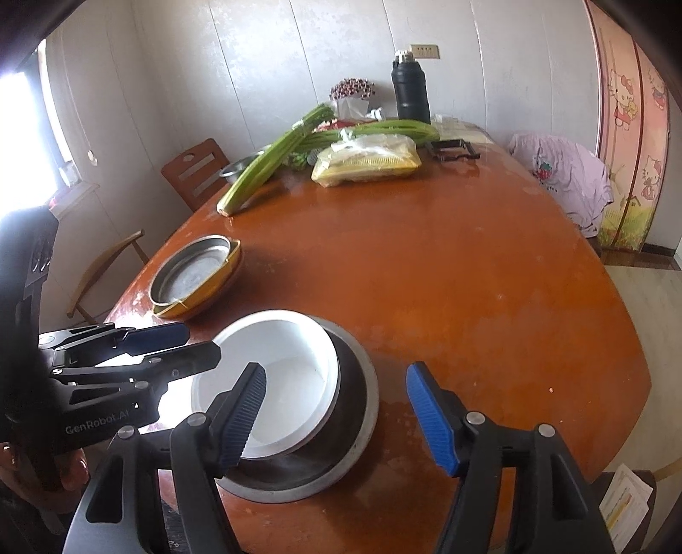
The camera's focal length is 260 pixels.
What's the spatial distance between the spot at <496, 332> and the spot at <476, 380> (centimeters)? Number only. 5.4
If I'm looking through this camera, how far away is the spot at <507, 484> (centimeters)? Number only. 11.9
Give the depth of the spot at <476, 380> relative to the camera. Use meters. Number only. 0.183
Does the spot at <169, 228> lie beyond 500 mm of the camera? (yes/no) Yes.
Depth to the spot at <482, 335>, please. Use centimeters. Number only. 20.9
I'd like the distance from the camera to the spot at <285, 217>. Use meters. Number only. 0.441
